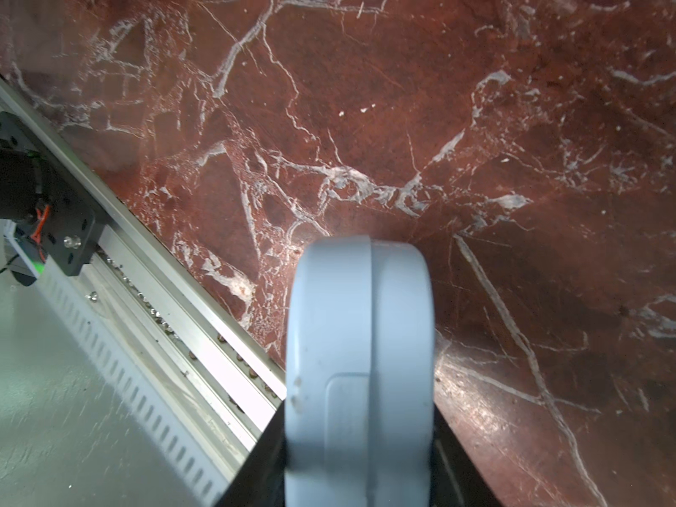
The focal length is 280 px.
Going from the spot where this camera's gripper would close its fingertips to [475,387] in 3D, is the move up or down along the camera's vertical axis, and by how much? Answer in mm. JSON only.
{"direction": "down", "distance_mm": 21}

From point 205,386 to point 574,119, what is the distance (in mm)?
295

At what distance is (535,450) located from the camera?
5.77 inches

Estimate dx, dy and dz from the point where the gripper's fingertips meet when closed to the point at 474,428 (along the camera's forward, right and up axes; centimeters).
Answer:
(6.3, 7.1, -4.3)

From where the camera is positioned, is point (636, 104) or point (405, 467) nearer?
point (405, 467)

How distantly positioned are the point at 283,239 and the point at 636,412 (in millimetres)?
214

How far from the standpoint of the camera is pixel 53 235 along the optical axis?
0.968 ft

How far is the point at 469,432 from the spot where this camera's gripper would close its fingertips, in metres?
0.10

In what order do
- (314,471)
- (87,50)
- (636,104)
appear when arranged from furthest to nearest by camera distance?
(87,50) → (636,104) → (314,471)

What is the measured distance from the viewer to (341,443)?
7.0 cm

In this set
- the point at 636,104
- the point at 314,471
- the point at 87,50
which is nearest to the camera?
the point at 314,471

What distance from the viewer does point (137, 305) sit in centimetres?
26.6

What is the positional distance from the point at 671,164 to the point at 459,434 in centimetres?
16.4

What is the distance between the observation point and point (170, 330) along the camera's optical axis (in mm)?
255

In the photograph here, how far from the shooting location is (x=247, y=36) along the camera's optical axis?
0.21m

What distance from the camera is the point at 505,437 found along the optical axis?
0.499 ft

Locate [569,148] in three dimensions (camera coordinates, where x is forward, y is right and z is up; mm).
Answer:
(138, 119, 50)

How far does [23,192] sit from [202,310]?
208 millimetres

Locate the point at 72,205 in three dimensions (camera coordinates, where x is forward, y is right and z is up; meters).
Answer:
(0.282, -0.248, 0.042)

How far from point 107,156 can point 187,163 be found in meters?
0.10

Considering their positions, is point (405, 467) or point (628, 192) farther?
point (628, 192)

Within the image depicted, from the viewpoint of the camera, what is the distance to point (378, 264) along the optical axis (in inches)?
3.18

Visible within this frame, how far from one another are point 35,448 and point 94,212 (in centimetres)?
24.8

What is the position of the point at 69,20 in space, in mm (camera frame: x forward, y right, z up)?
(299, -268, 218)

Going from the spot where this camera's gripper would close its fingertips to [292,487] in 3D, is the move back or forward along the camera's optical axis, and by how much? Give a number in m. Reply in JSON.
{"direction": "back", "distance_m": 0.024}

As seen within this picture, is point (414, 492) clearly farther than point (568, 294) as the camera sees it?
No

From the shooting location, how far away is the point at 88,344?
0.29 m
